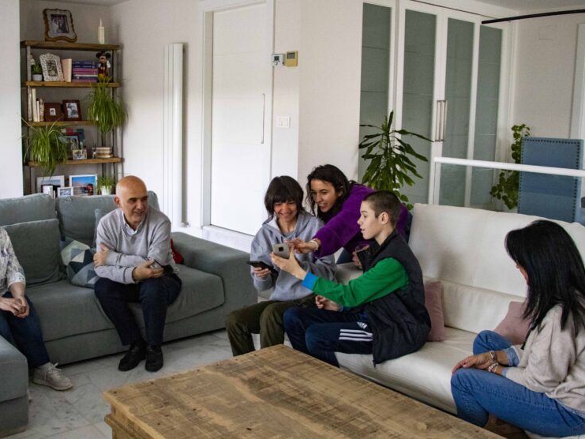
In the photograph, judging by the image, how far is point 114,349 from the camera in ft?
12.9

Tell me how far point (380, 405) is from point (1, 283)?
214 cm

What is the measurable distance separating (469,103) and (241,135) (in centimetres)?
259

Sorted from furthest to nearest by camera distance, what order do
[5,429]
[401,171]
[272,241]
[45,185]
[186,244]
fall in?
[45,185], [401,171], [186,244], [272,241], [5,429]

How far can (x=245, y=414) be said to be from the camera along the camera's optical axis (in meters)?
2.34

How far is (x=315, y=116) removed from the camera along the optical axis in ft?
18.0

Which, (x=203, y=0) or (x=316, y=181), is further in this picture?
(x=203, y=0)

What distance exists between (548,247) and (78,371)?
2.50 m

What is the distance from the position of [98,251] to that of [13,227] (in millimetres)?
515

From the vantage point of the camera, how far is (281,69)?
5507 mm

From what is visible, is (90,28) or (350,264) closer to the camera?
(350,264)

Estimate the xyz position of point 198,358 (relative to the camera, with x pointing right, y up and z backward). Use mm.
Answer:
(-533, -787, -4012)

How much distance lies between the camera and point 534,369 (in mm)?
2460

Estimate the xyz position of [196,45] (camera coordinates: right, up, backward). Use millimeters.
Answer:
(-889, 1607, -6520)

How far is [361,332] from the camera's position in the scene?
122 inches

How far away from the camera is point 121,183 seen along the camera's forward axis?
3861 mm

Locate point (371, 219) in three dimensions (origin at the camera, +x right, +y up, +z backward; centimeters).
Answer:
(34, 0, -310)

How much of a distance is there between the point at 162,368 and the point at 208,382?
132cm

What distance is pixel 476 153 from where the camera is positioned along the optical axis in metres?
7.56

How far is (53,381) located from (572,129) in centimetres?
599

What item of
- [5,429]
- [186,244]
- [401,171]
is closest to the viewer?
[5,429]

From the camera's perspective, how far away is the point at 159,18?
6994mm

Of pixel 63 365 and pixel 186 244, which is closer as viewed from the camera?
pixel 63 365
